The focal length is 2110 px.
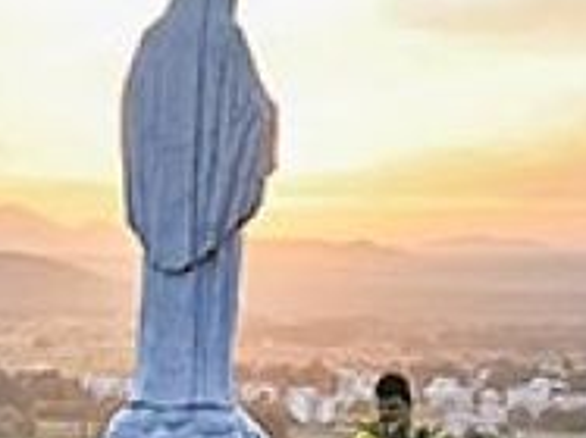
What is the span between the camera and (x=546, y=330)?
22.0m

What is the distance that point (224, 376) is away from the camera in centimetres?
1119

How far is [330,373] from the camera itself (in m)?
15.9

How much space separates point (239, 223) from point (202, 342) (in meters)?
0.67

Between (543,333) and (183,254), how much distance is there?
1107 cm

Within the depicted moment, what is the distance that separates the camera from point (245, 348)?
12.5m

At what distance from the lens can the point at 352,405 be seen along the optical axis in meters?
12.7

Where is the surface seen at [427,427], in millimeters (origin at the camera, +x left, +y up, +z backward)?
(-685, -1071, -10990)

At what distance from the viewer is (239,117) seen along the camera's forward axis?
11.2m

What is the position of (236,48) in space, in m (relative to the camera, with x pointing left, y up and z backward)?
(0.31, 0.91, -11.28)

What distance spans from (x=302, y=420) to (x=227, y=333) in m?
2.75

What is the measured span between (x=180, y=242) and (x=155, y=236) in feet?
0.60

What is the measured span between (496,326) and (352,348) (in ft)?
11.9

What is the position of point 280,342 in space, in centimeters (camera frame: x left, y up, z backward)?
(11, -95, -1627)

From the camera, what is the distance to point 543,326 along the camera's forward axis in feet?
72.6

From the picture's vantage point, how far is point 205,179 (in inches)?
441

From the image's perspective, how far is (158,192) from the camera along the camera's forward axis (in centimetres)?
1131
